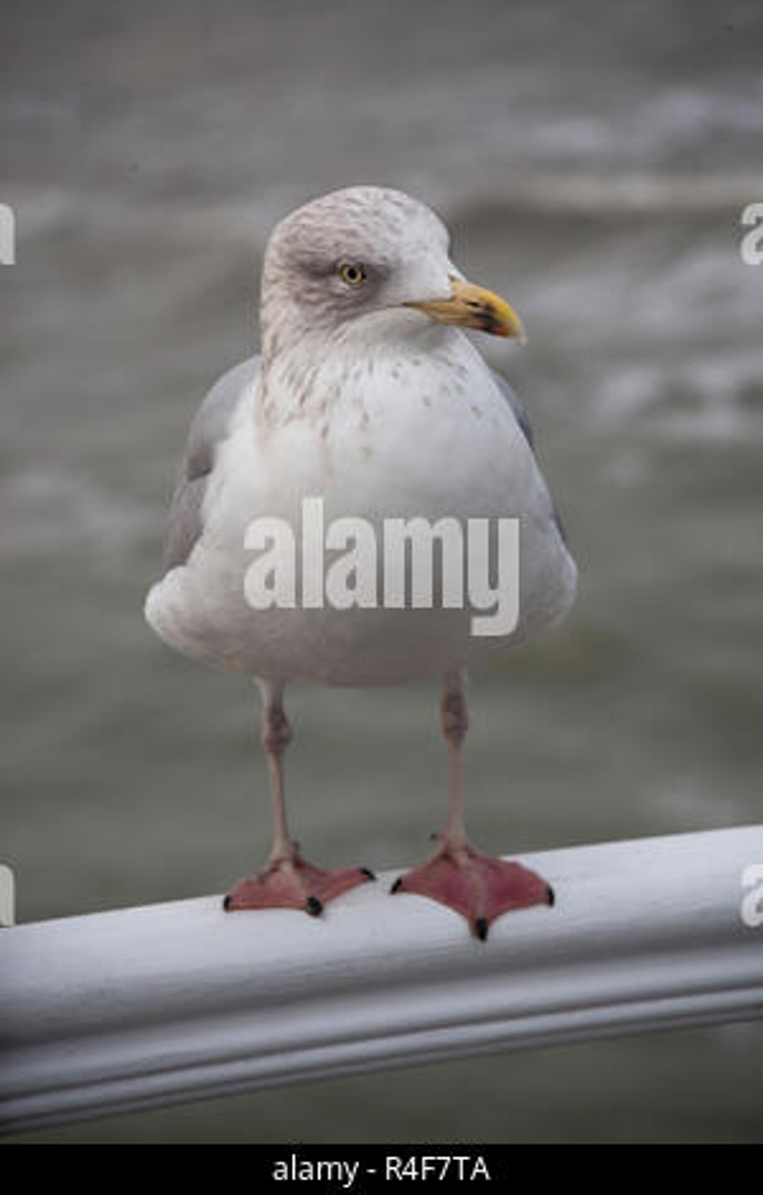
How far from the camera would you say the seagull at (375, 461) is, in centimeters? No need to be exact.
That's 99 centimeters.
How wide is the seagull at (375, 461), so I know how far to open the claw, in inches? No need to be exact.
It's about 7 inches across.
